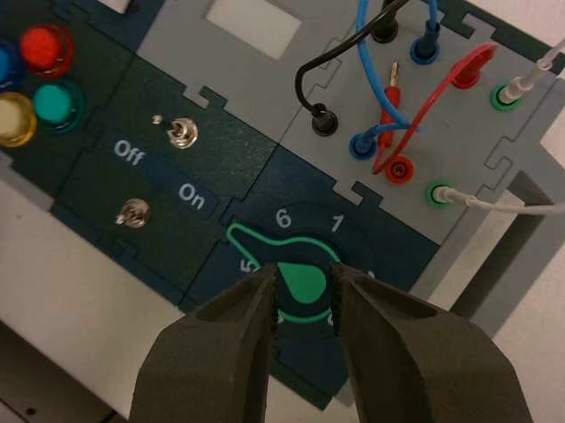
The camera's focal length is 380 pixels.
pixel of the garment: No garment visible
